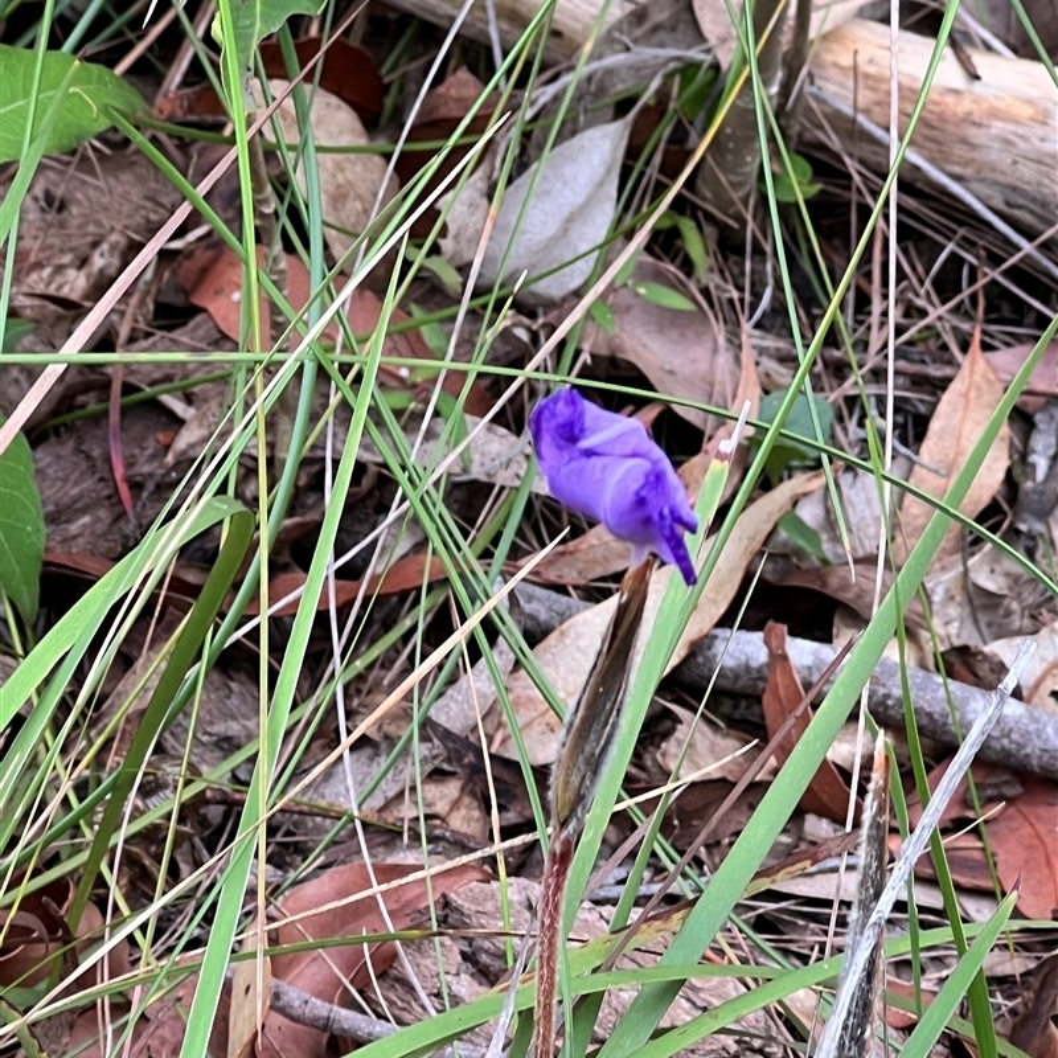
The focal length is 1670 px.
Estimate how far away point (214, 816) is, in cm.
42.6
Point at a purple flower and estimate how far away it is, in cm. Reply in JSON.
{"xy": [614, 476], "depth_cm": 28.2}
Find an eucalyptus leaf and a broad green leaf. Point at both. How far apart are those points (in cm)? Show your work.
Eucalyptus leaf: pixel (557, 216), depth ≈ 52.5 cm
Broad green leaf: pixel (795, 429), depth ≈ 49.1 cm
Offset across the image ≈ 9.8 cm
Depth offset = 52.5 − 49.1 = 3.4 cm
Straight-line distance = √(offset across the image² + depth offset²) = √(9.8² + 3.4²) = 10.4 cm
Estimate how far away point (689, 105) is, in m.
0.54
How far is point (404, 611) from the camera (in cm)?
45.8
